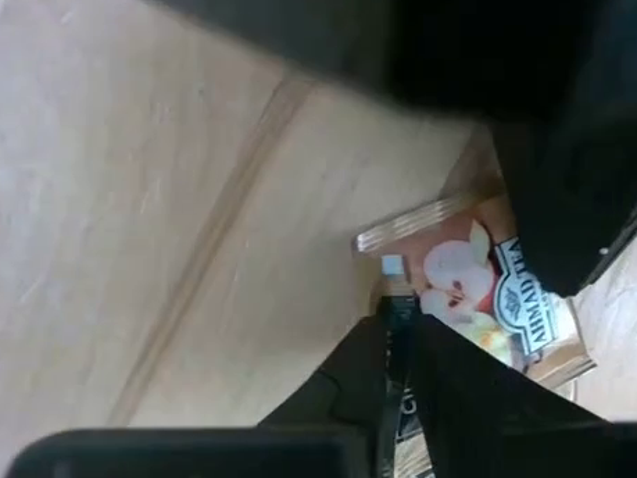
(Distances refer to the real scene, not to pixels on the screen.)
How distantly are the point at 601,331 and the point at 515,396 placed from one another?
0.095 meters

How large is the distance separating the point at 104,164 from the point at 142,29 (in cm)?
2.5

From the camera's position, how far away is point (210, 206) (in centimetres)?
9.4

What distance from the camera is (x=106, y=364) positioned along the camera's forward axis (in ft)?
0.308

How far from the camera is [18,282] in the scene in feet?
0.284

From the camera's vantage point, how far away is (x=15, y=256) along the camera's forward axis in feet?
0.281

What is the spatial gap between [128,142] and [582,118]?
0.084 m

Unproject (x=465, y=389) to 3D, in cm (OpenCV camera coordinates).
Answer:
(2.2, 2.3, 6.6)

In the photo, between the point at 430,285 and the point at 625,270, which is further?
the point at 625,270

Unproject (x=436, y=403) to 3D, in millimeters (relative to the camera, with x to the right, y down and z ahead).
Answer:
(22, 30, 80)

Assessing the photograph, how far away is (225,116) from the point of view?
0.091 m

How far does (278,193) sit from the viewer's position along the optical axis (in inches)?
3.81

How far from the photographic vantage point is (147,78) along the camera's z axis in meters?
0.086

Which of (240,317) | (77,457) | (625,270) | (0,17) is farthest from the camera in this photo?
(625,270)

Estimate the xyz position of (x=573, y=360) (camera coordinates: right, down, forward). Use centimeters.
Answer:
(6.6, 3.2, 11.1)

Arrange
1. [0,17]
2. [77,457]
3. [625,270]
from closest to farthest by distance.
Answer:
1. [77,457]
2. [0,17]
3. [625,270]

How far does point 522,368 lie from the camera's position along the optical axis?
106mm

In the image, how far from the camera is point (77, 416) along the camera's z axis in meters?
0.094

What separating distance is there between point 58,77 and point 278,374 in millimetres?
73

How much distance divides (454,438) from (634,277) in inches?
4.03

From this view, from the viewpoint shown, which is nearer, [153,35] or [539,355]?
[153,35]

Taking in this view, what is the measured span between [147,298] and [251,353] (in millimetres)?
26
